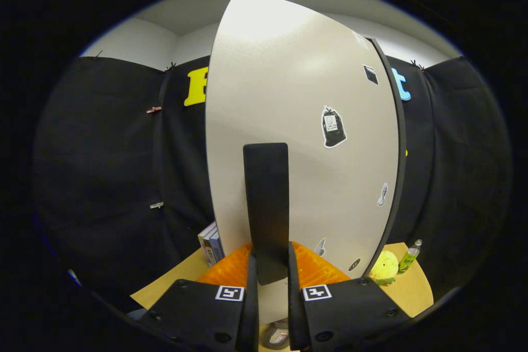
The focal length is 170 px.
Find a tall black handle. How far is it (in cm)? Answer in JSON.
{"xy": [266, 189], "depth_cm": 11.1}
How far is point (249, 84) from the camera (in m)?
0.120
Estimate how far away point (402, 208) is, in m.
0.762
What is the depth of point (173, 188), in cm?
81.8
